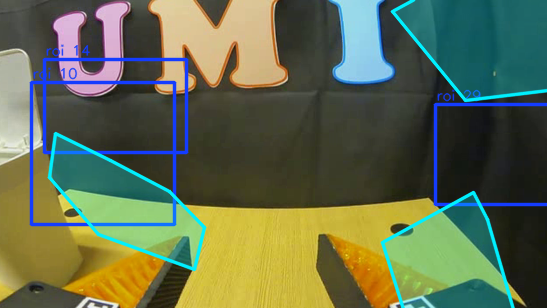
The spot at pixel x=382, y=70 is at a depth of 642 mm.
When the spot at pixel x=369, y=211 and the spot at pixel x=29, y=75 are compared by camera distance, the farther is the spot at pixel x=369, y=211.
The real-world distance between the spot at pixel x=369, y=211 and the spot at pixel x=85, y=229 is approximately 700 mm.
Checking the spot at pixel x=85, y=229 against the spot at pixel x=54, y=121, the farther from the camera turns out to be the spot at pixel x=54, y=121.
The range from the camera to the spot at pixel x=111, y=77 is 655 mm.
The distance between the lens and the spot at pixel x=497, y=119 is 654 mm.
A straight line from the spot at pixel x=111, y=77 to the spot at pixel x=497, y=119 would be 1100 mm long.
